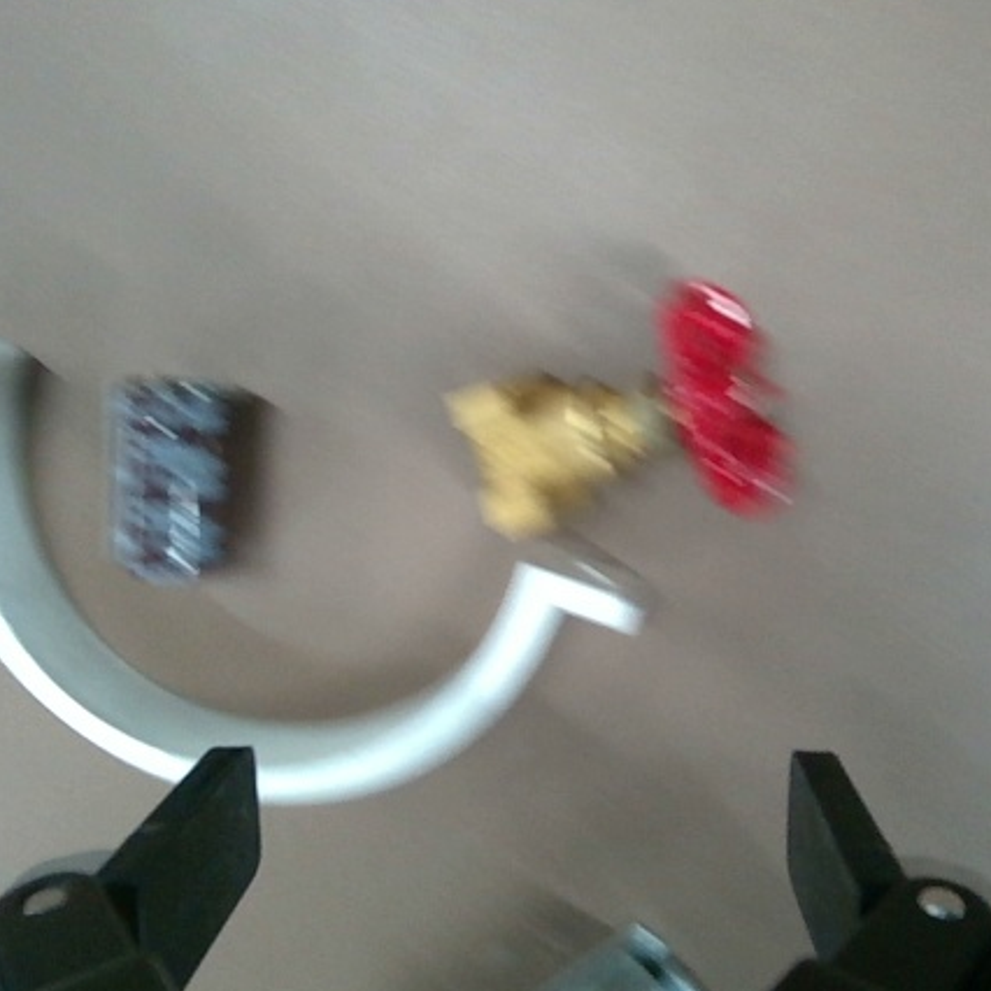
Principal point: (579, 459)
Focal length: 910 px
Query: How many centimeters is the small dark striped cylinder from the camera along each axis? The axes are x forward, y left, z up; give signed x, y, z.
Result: (21.9, 9.8, -0.4)
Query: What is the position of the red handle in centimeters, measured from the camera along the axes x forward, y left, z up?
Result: (18.8, -2.9, 1.3)
